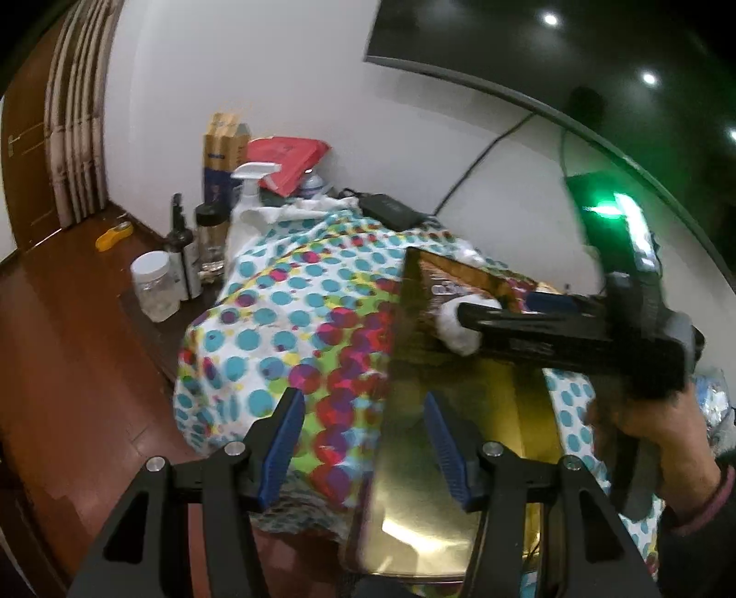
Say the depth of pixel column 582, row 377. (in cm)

31.8 cm.

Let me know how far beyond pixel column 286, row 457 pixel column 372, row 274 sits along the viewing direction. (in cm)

29.0 cm.

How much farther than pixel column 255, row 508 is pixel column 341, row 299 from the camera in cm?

26.3 cm.

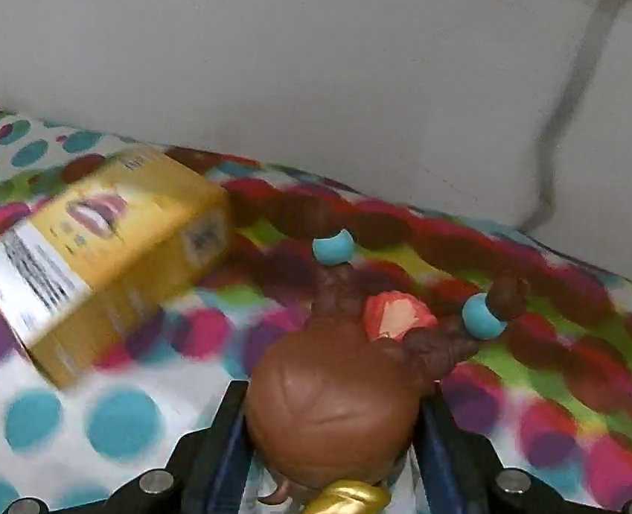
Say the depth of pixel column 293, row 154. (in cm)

21.7 cm.

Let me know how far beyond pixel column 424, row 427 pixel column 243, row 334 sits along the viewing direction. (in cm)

6.3 cm.

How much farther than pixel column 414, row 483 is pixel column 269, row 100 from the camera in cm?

7.9 cm.

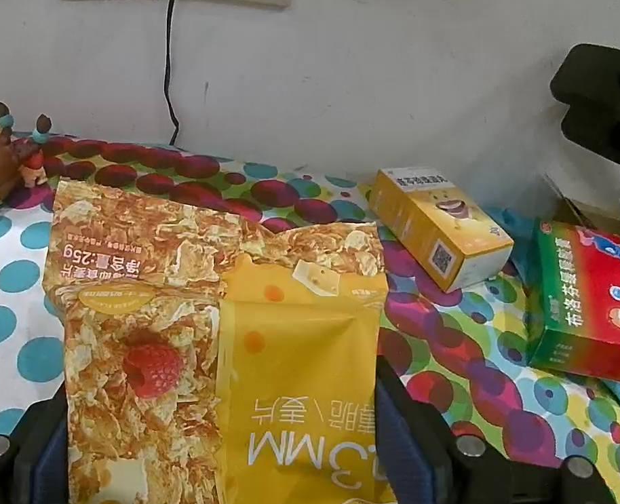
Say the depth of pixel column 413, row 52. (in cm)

25.3 cm.

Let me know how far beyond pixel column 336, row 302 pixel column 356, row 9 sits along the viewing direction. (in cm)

10.6 cm.

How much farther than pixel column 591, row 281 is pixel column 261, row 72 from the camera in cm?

5.8 cm.

